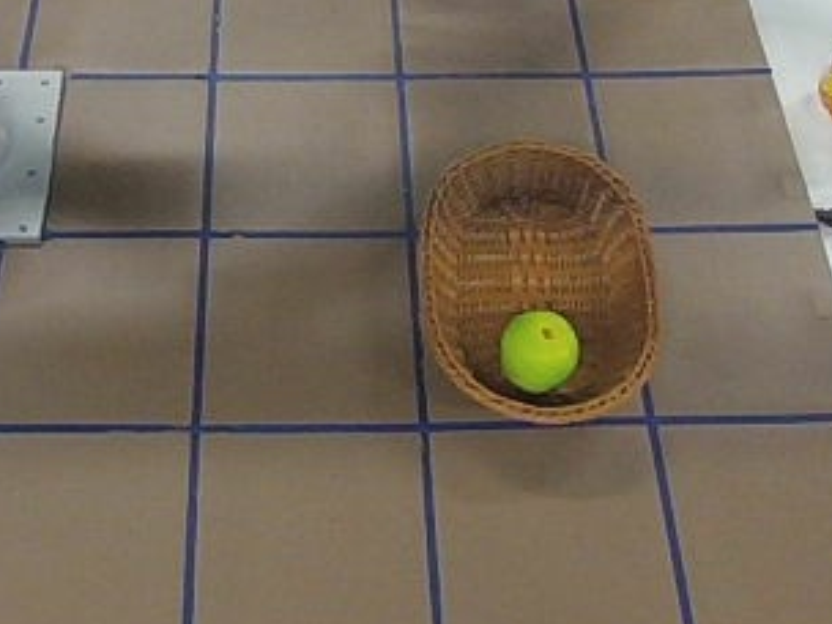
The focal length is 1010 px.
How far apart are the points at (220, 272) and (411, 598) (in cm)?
41.5
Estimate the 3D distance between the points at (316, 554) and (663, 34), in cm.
82.2
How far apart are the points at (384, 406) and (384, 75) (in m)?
0.460
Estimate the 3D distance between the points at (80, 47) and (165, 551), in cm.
67.3
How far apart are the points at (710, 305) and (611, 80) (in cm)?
33.4
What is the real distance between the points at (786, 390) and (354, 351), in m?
0.462
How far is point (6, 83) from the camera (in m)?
1.279
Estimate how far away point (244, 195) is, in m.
1.208
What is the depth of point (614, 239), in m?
1.132
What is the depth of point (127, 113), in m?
1.271
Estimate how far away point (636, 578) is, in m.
0.980
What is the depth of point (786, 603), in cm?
96.9
